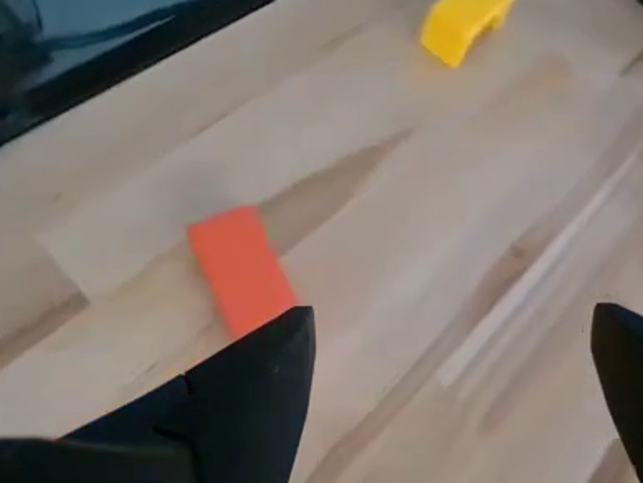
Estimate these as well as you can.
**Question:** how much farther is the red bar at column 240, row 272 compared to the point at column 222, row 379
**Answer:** ~164 millimetres

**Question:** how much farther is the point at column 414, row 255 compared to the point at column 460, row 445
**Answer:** ~37 millimetres

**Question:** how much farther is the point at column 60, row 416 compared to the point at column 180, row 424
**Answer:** ~175 millimetres

